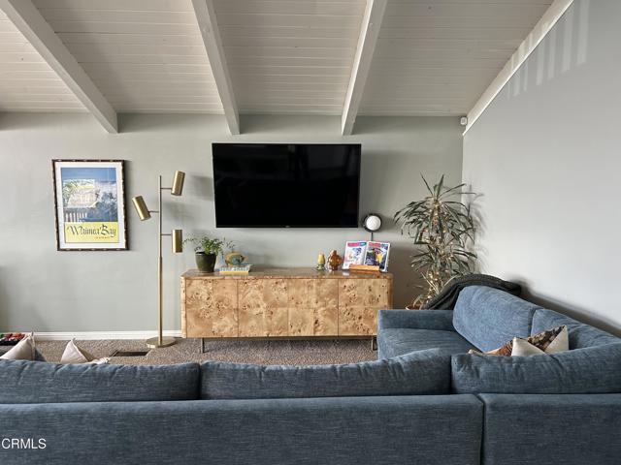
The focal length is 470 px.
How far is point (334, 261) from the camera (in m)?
4.647
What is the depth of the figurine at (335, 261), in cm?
470.2
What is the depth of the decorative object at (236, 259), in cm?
461.2
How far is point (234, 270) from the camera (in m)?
4.578
